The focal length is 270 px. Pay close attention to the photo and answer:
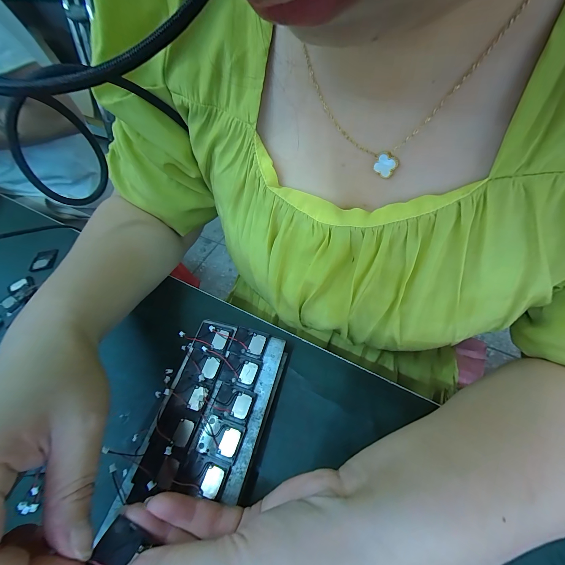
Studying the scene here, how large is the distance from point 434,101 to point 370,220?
6.5 centimetres

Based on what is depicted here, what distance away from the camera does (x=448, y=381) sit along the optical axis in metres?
0.345

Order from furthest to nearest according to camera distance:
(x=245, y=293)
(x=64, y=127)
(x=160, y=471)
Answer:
(x=64, y=127)
(x=245, y=293)
(x=160, y=471)

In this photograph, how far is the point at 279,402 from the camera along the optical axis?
0.226m

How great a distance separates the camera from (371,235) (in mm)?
166

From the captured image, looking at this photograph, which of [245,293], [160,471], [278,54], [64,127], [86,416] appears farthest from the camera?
[64,127]

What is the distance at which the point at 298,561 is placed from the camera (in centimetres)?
9.9

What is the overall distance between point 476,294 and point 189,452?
216 millimetres

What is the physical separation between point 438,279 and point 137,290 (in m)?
0.244

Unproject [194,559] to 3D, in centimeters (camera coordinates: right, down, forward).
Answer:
(-3.5, 10.9, 10.7)

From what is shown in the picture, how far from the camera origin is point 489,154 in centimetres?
13.5

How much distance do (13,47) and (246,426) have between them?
65.7cm

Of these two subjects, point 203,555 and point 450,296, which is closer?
point 203,555

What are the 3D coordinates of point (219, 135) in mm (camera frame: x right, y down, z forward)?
(-45, -105, 195)

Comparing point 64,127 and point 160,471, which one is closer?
point 160,471

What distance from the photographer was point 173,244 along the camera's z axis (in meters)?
0.302

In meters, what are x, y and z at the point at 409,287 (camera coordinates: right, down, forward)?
(0.079, 0.003, 0.168)

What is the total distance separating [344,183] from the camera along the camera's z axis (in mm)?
185

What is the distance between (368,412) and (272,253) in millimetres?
145

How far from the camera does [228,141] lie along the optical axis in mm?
195

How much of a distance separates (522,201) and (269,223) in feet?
0.453

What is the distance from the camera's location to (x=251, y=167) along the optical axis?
0.190 metres

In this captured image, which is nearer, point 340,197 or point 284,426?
point 340,197
